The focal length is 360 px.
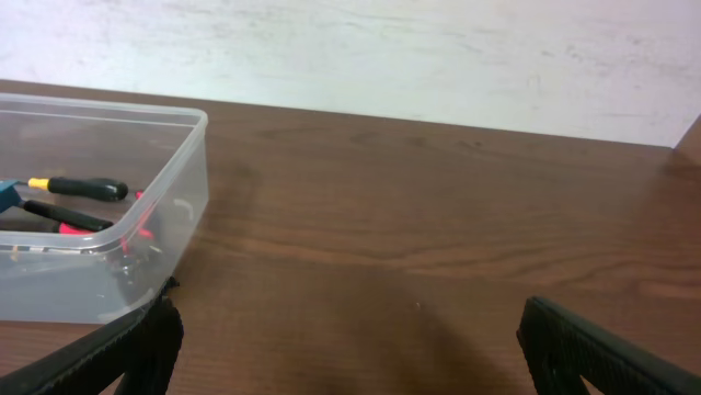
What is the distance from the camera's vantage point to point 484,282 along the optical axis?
320 millimetres

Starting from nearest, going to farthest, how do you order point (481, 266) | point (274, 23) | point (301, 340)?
1. point (301, 340)
2. point (481, 266)
3. point (274, 23)

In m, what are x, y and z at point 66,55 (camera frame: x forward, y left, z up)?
(0.575, 0.459, 0.229)

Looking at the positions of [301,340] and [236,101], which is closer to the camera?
[301,340]

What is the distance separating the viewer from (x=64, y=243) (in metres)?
0.199

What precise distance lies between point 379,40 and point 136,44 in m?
0.380

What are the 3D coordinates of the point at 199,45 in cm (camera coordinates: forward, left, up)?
(54.7, 22.8, 23.3)

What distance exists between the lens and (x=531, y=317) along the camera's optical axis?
9.0 cm

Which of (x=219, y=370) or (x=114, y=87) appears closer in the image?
(x=219, y=370)

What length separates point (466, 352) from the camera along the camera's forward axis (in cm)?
26.2

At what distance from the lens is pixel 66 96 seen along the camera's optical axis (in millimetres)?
570

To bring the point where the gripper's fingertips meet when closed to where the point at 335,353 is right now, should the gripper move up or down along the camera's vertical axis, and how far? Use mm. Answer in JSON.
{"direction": "down", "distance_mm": 78}

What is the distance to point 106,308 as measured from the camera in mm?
239

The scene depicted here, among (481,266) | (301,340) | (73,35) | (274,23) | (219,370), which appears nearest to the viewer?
(219,370)

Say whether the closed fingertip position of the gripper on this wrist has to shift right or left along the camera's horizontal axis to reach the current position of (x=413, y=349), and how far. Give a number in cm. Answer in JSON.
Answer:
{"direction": "right", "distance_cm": 4.9}

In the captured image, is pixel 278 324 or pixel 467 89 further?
pixel 467 89

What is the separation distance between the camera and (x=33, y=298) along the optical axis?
0.237m

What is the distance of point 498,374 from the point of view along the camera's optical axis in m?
0.250

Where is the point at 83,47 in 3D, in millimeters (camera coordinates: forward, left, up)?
(564, 423, 238)

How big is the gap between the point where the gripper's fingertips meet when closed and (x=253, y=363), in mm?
179

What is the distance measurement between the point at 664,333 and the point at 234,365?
0.342 metres

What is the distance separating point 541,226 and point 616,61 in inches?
12.95

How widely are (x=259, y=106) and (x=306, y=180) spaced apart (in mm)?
231

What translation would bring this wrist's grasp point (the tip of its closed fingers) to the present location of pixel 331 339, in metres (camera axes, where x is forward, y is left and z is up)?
(0.167, 0.012, -0.071)

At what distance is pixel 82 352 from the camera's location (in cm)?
6.5

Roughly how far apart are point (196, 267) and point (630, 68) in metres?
0.654

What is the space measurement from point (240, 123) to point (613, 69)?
22.62 inches
